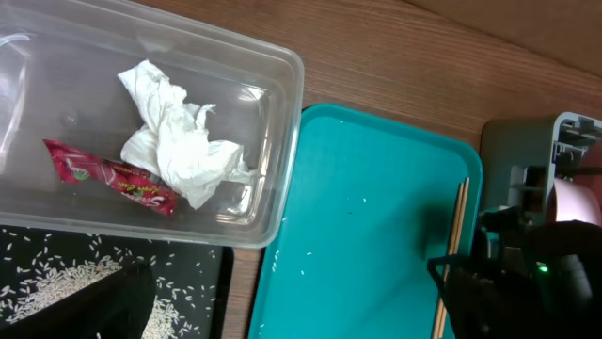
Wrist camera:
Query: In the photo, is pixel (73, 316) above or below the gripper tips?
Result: below
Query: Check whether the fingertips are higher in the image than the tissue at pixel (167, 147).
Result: no
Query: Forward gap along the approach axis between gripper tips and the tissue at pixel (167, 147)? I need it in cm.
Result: approximately 20.9 centimetres
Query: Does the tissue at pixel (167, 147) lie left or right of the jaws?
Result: left
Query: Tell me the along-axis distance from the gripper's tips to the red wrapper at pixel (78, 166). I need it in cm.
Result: approximately 20.1 centimetres
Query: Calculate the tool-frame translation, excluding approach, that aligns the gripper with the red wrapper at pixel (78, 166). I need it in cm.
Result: left 22.3 centimetres and down 5.6 centimetres
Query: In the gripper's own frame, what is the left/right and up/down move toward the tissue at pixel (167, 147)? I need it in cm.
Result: left 13.3 centimetres and down 3.9 centimetres
